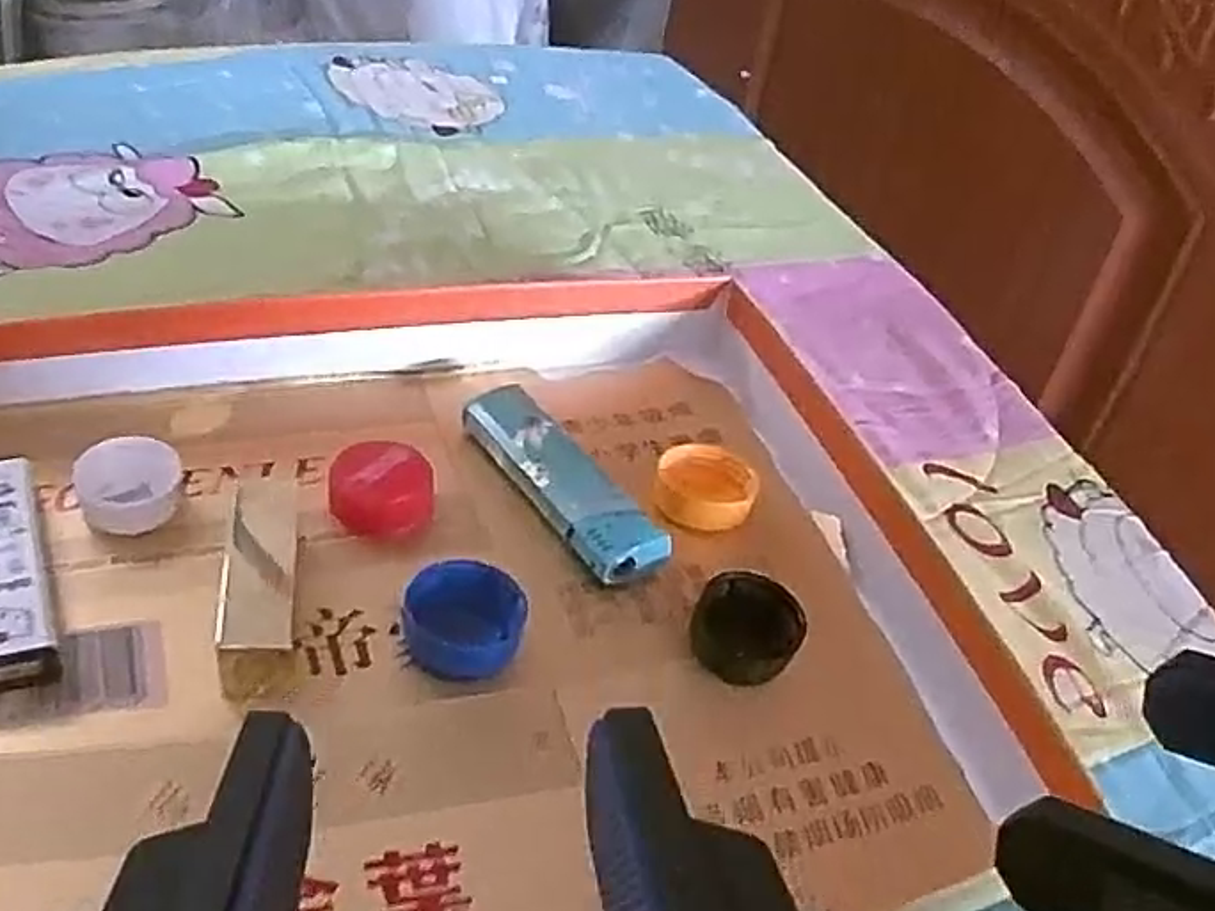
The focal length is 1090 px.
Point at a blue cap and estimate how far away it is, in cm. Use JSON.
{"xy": [462, 617], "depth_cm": 27.2}
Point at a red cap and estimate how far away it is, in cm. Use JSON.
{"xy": [382, 489], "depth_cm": 29.9}
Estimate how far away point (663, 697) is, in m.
0.27
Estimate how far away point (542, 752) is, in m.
0.25
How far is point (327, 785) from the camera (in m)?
0.24
